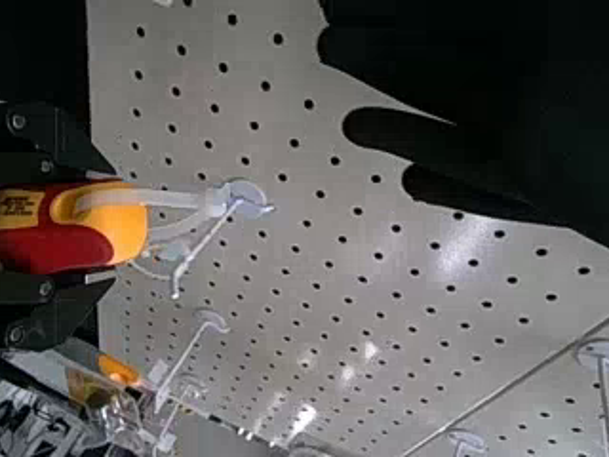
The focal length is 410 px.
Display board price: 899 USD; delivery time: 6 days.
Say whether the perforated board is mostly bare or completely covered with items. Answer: The perforated board is mostly bare.
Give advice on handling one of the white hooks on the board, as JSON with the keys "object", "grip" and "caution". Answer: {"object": "white hook", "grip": "hold it close to the board, near its base", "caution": "avoid bending the thin arm or pulling hard on its tip"}
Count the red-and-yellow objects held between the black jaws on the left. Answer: There is one red-and-yellow object between the jaws.
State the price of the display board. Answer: The display board costs 899 USD.
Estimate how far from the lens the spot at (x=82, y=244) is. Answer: 4 inches
